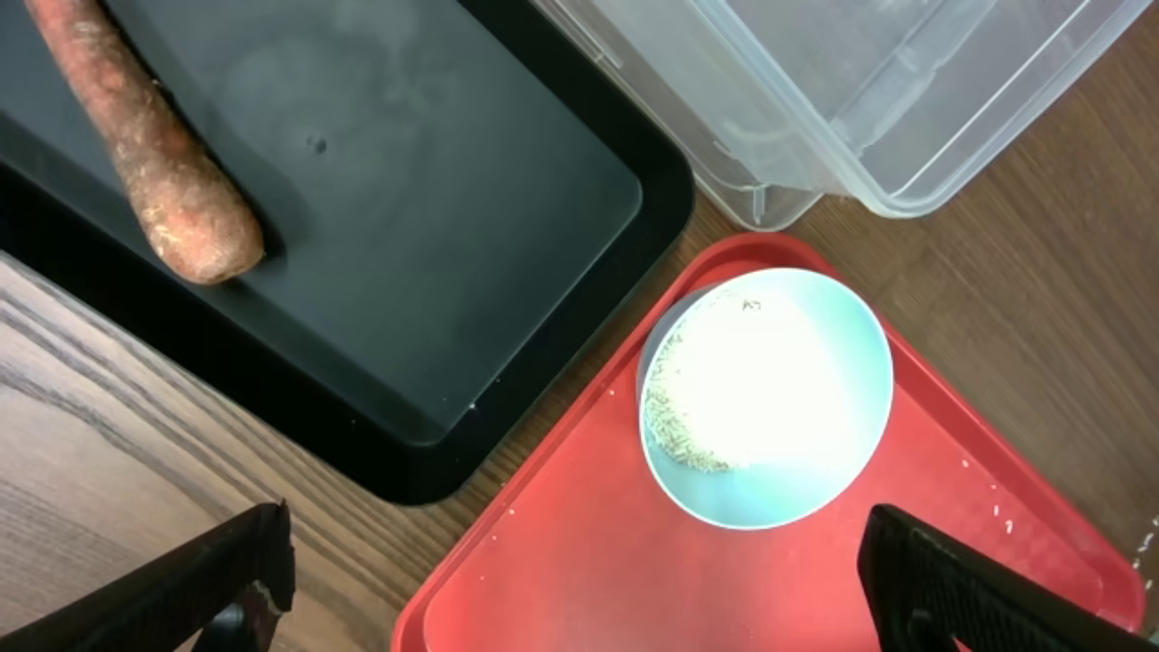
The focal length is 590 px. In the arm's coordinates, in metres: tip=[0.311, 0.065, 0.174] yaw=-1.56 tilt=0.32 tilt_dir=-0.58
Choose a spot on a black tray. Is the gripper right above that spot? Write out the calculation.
Black tray: pixel (473, 214)
Going straight down, the gripper lands at: (507, 324)
Error right in the picture ≈ -0.014 m
Error up in the picture ≈ 0.049 m
Picture right, in the arm's axes = (cos(yaw), sin(yaw)) = (cos(-1.56), sin(-1.56)) = (0.011, -1.000)
Picture up, in the arm's axes = (-sin(yaw), cos(yaw)) = (1.000, 0.011)
Move = error right × picture right + error up × picture up = -0.014 × (0.011, -1.000) + 0.049 × (1.000, 0.011) = (0.049, 0.015) m
New position = tip + move = (0.311, 0.065) + (0.049, 0.015) = (0.360, 0.080) m
Length of the move = √(0.049² + 0.015²) = 0.051 m
Lined up (within 0.02 m)? 0.051 ≥ 0.02, so no
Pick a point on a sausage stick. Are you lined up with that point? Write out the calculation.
Sausage stick: pixel (203, 232)
Going straight down, the gripper lands at: (507, 324)
Error right in the picture ≈ -0.112 m
Error up in the picture ≈ 0.042 m
Picture right, in the arm's axes = (cos(yaw), sin(yaw)) = (cos(-1.56), sin(-1.56)) = (0.011, -1.000)
Picture up, in the arm's axes = (-sin(yaw), cos(yaw)) = (1.000, 0.011)
Move = error right × picture right + error up × picture up = -0.112 × (0.011, -1.000) + 0.042 × (1.000, 0.011) = (0.041, 0.112) m
New position = tip + move = (0.311, 0.065) + (0.041, 0.112) = (0.352, 0.177) m
Length of the move = √(0.041² + 0.112²) = 0.119 m
Lined up (within 0.02 m)? 0.119 ≥ 0.02, so no
